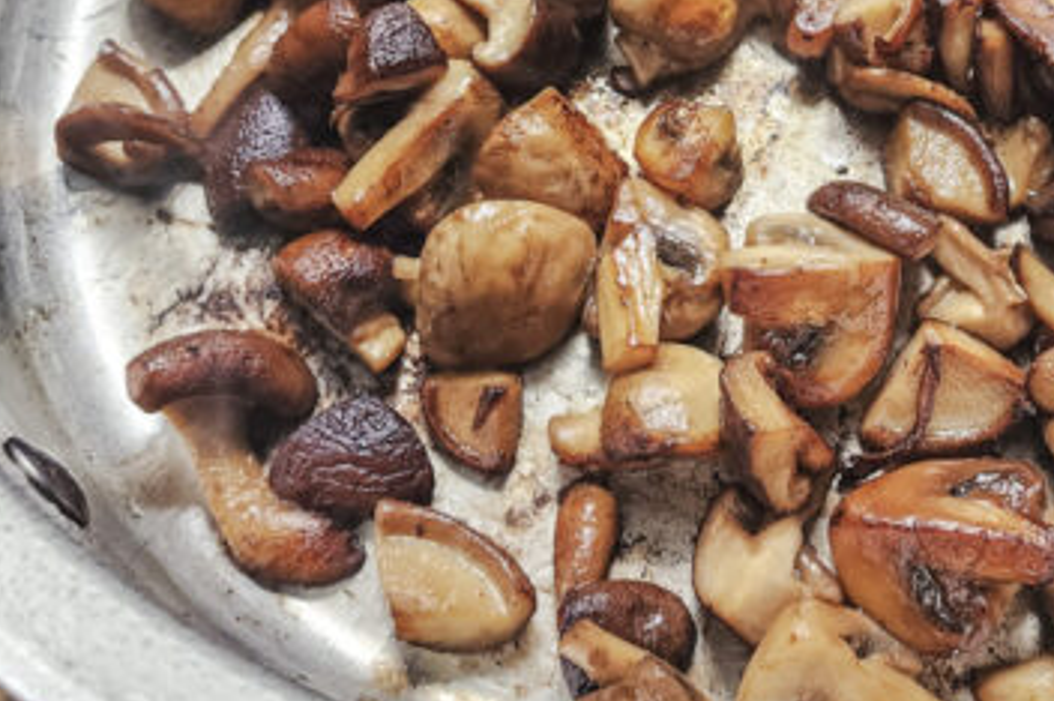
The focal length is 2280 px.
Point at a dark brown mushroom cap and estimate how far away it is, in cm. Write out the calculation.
Position in the image: (226, 372)
Edges: (130, 366), (318, 381)
Span in the image = √((318 − 130)² + (381 − 366)²) = 189 px
Physical span ≈ 2.7 cm
Distance from the camera = focal length × physical span ÷ span in the image = 2280 × 2.7 ÷ 189 = 32.6 cm
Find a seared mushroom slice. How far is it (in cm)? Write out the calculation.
Position in the image: (226, 456)
Edges: (190, 334), (312, 585)
Span in the image = √((312 − 190)² + (585 − 334)²) = 279 px
Physical span ≈ 4.0 cm
Distance from the camera = focal length × physical span ÷ span in the image = 2280 × 4.0 ÷ 279 = 32.7 cm
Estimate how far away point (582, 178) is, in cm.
34.2
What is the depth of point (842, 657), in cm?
29.6
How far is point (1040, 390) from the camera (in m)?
0.330
